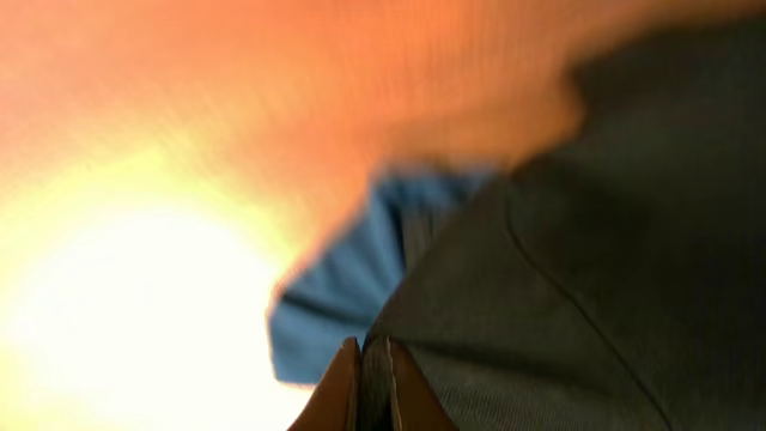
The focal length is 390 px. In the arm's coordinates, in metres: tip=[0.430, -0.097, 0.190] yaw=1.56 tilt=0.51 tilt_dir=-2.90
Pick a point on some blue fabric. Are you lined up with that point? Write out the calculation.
Blue fabric: pixel (333, 299)
Going straight down, the gripper lands at: (417, 276)
Error right in the picture ≈ -0.064 m
Error up in the picture ≈ -0.019 m
Picture right, in the arm's axes = (cos(yaw), sin(yaw)) = (cos(1.56), sin(1.56)) = (0.011, 1.000)
Picture up, in the arm's axes = (-sin(yaw), cos(yaw)) = (-1.000, 0.011)
Move = error right × picture right + error up × picture up = -0.064 × (0.011, 1.000) + (-0.019) × (-1.000, 0.011) = (0.018, -0.064) m
Goal = tip + move = (0.430, -0.097) + (0.018, -0.064) = (0.448, -0.161) m
Distance to move = √(0.018² + (-0.064)²) = 0.066 m
Lined up (within 0.02 m)? 0.066 ≥ 0.02, so no
